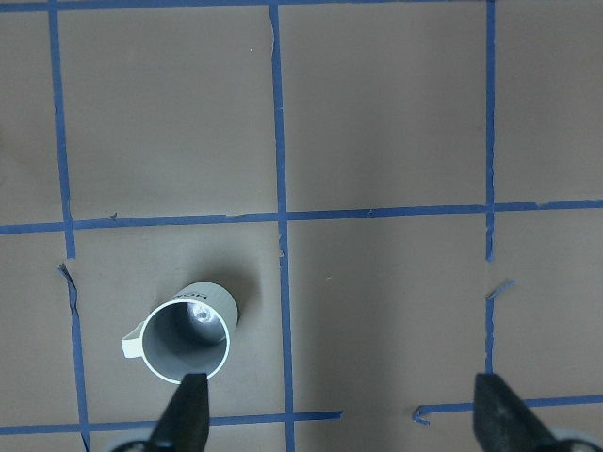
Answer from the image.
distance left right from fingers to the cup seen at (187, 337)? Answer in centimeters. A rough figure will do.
left by 15
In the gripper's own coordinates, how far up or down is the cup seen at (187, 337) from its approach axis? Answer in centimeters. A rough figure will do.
down by 11
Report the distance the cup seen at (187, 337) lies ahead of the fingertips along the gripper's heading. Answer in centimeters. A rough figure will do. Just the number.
33
